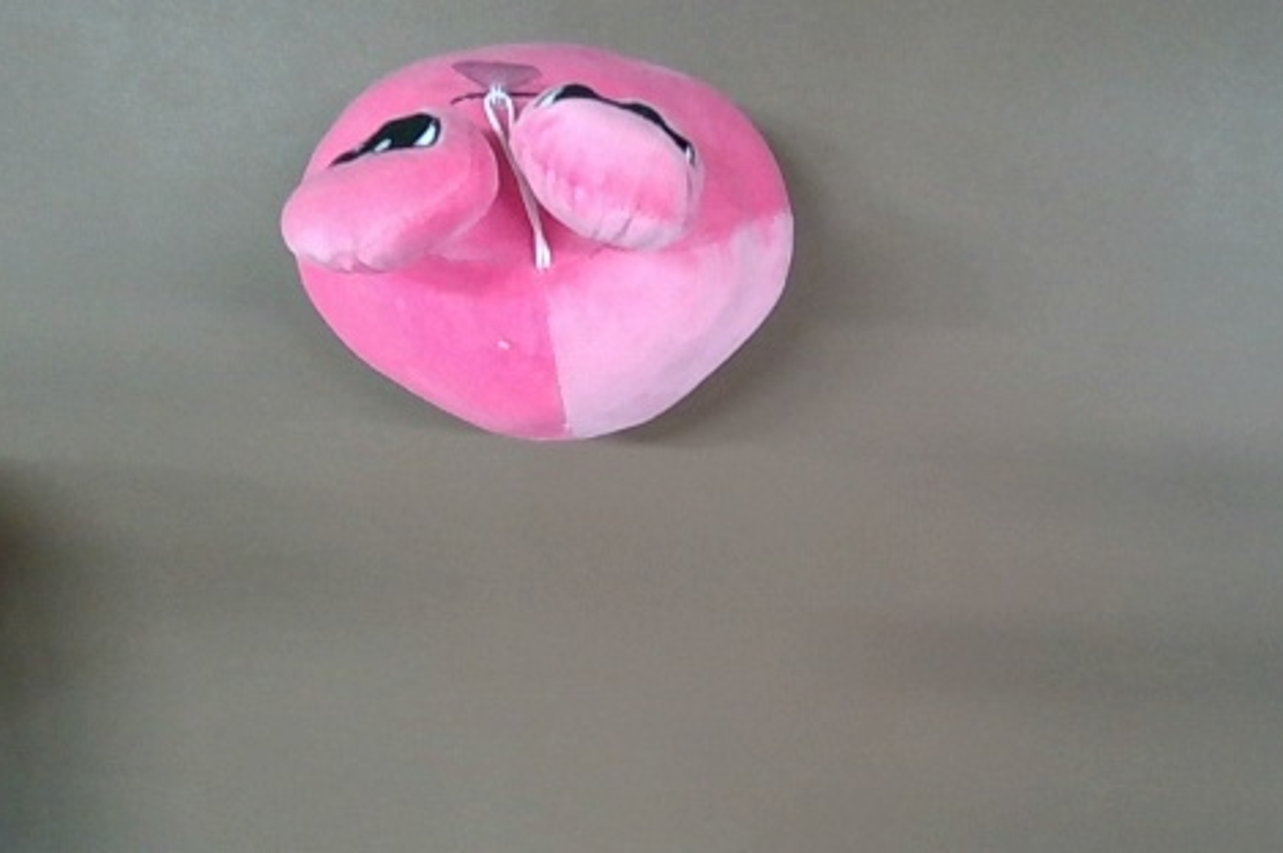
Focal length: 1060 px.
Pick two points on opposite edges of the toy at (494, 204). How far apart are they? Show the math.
True size: about 15.9 cm
Opposite edges: (336, 121), (745, 337)
Size in pixels = sqrt((745 - 336)^2 + (337 - 121)^2) = 463 px
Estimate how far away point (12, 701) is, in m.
0.54
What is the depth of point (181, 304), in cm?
48.4
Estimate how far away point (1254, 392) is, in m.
0.49
